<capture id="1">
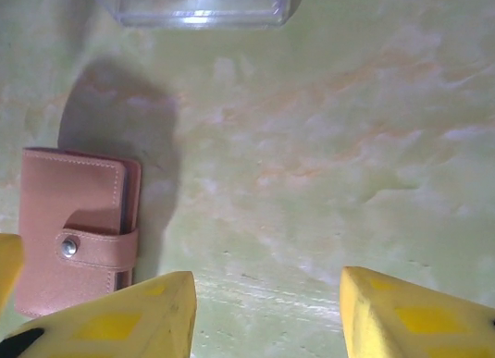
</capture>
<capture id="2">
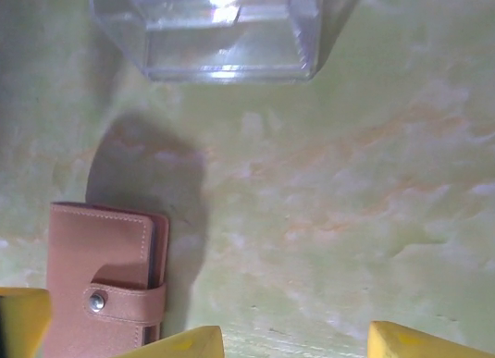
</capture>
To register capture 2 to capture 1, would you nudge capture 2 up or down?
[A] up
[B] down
[A]
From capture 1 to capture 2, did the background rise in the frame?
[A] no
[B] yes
[A]
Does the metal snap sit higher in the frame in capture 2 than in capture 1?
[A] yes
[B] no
[B]
